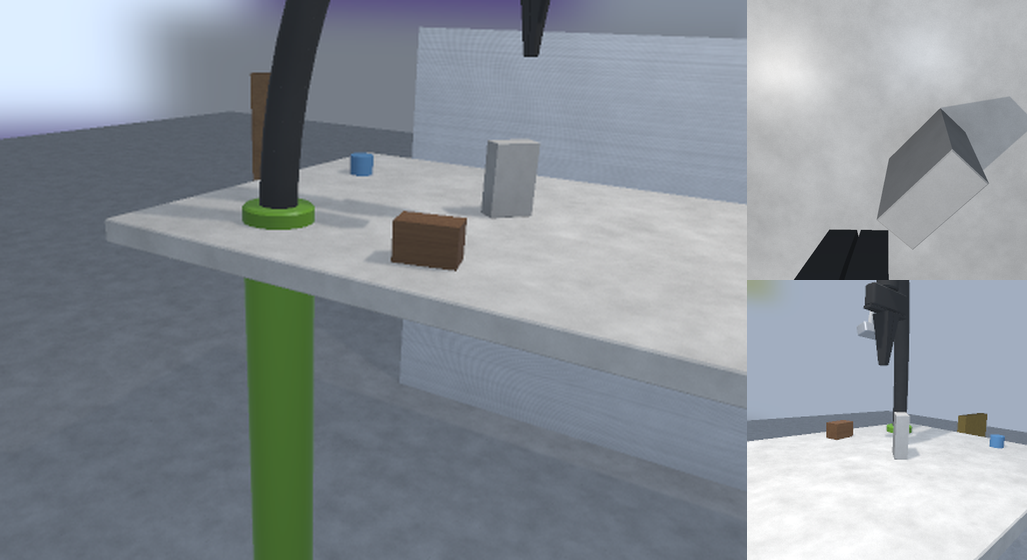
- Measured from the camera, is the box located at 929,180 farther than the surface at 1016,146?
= no
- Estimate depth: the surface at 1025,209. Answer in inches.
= 11.7
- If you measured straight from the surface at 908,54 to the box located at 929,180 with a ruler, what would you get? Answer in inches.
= 4.6
